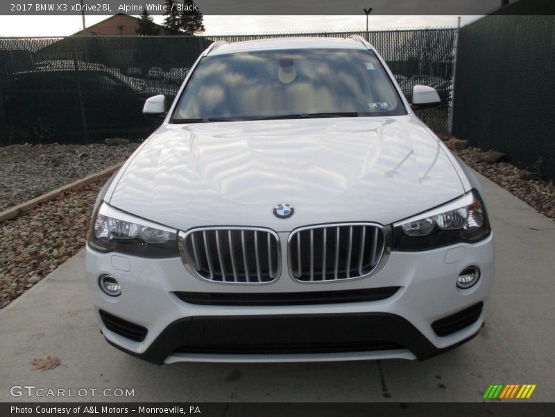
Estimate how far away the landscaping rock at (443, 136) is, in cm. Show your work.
Edge pixels: (437, 136), (451, 136)
Real size ≈ 29.4 cm
Size in pixels = 451 - 437 = 14 px
Focal length ≈ 510 px
Depth = focal length × real size / size in pixels = 510 × 29.4 / 14 = 1071.0 cm
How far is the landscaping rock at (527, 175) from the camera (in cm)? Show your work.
Edge pixels: (518, 174), (538, 176)
Real size ≈ 26.5 cm
Size in pixels = √((538 - 518)² + (176 - 174)²) = 20 px
Depth = focal length × real size / size in pixels = 510 × 26.5 / 20 = 675.8 cm
